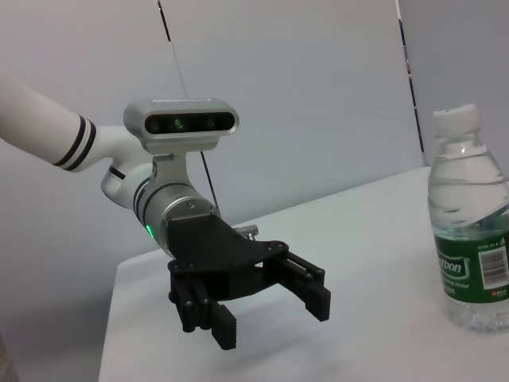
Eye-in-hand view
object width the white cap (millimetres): 20
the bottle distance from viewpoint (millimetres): 356
